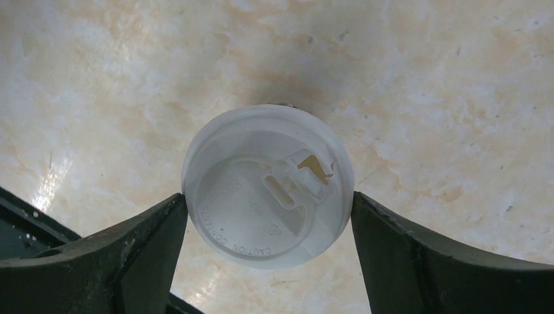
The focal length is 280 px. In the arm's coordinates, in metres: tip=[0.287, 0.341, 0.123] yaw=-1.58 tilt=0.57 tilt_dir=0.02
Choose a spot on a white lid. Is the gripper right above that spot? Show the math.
White lid: pixel (268, 174)
Where the gripper would land: (269, 197)
Gap right in the image ≈ 0.000 m
Gap up in the image ≈ 0.018 m
Image right, in the arm's axes = (cos(yaw), sin(yaw)) = (cos(-1.58), sin(-1.58)) = (-0.009, -1.000)
Image up, in the arm's axes = (-sin(yaw), cos(yaw)) = (1.000, -0.009)
Move = gap right · image right + gap up · image up = 0.000 · (-0.009, -1.000) + 0.018 · (1.000, -0.009) = (0.018, 0.000) m
New position = tip + move = (0.287, 0.341) + (0.018, 0.000) = (0.305, 0.341) m
Distance to move = √(0.018² + 0.000²) = 0.018 m
Lined up (within 0.02 m)? 0.018 < 0.02, so yes
